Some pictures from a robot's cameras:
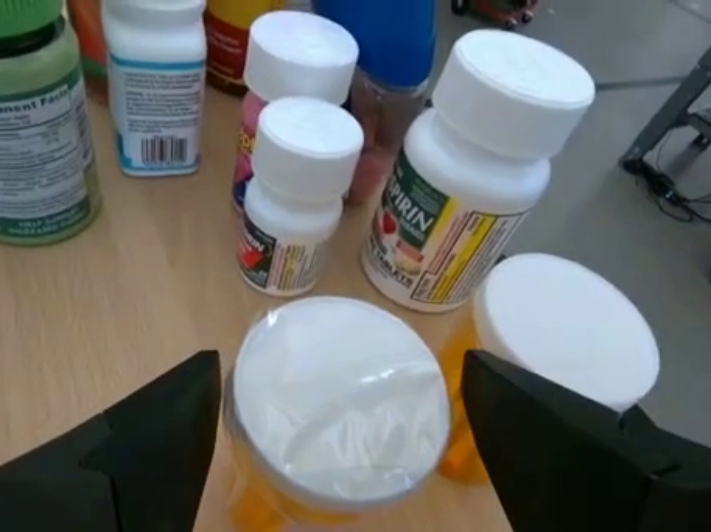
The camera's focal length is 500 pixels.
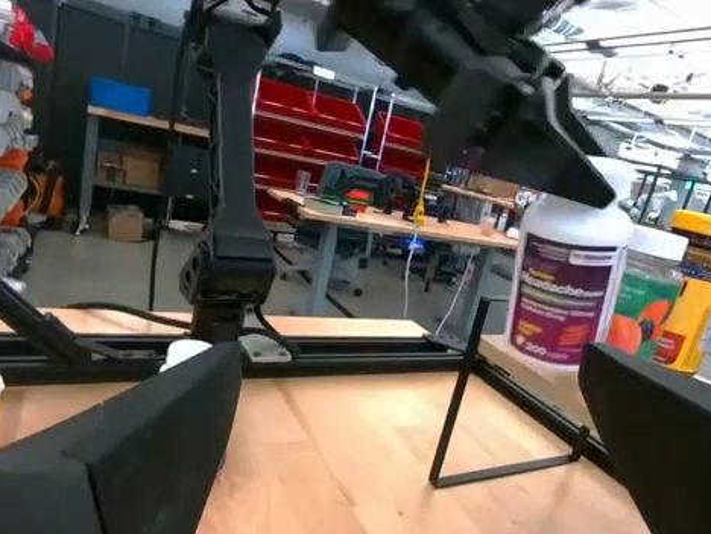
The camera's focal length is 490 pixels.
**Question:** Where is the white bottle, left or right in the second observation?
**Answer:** right

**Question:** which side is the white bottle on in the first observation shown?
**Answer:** left

